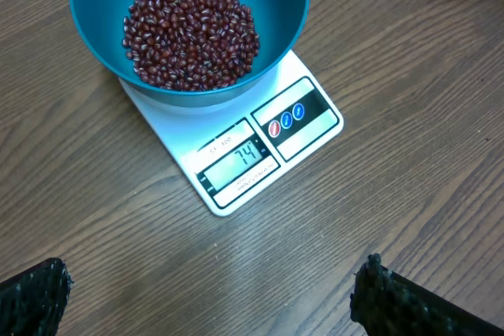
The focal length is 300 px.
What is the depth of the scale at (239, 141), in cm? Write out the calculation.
Actual span ≈ 15.0 cm
Edge pixels: (169, 151), (299, 60)
Apparent span = sqrt((299 - 169)^2 + (151 - 60)^2) = 159 px
Depth = focal length * actual span / apparent span = 300 * 15.0 / 159 = 28.3 cm
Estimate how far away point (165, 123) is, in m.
0.27
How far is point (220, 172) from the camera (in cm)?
26.9
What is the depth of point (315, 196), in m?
0.28
